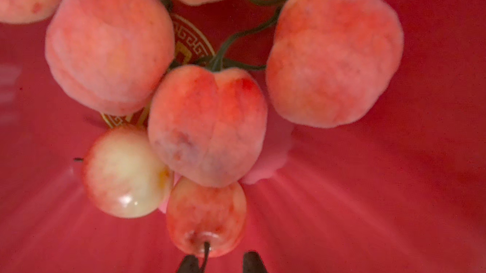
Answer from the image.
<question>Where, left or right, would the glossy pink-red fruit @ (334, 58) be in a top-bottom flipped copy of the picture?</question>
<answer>right</answer>
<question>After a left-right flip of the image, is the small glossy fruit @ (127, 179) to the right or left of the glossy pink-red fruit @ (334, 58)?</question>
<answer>right</answer>
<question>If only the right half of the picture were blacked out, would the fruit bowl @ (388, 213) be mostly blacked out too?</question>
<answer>yes</answer>
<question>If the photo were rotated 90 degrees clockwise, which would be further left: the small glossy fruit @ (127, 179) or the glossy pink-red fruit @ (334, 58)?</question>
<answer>the small glossy fruit</answer>
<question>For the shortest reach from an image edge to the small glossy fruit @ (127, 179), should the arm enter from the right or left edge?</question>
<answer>left</answer>
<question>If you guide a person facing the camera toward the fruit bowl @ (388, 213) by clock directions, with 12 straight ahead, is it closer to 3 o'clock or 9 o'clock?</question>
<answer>9 o'clock</answer>
